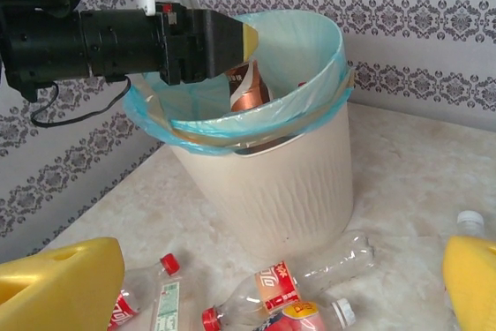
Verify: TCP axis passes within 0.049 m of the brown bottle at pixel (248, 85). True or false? false
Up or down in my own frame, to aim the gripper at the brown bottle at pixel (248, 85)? down
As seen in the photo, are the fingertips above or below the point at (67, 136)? below
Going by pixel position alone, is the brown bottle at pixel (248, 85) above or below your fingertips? above
